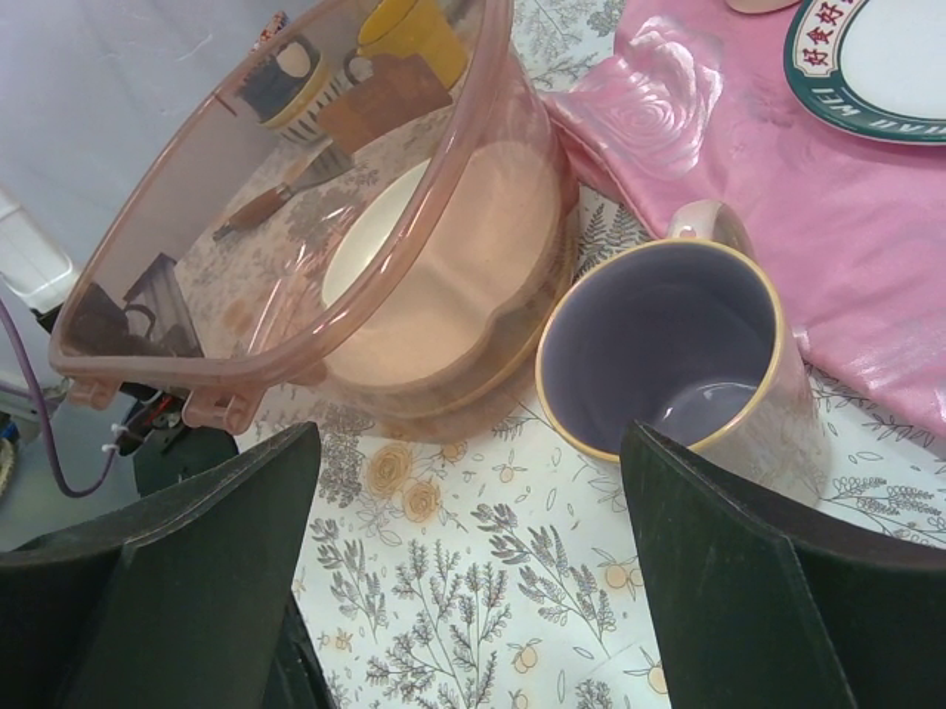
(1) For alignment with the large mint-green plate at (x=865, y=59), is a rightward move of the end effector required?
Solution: Yep.
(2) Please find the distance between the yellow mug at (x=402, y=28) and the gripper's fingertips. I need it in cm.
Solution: 41
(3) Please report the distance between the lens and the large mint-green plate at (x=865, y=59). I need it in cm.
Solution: 33
